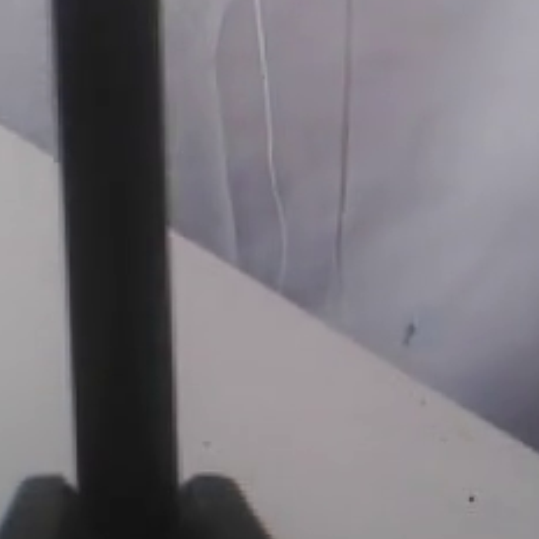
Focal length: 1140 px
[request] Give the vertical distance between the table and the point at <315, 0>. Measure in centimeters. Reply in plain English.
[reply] Its height is 6.5 centimeters.
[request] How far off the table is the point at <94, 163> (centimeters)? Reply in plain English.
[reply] It's 27.2 centimeters up.
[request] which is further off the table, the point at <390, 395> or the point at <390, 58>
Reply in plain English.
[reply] It's the point at <390, 58>.
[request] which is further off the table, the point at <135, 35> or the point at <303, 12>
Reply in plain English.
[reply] The point at <135, 35> is higher.
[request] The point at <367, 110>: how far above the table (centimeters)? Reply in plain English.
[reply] It's 2.2 centimeters up.
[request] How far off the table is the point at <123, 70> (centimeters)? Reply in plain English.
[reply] It's 27.8 centimeters up.
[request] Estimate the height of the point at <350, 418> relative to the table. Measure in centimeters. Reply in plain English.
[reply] It's 0.0 centimeters up.
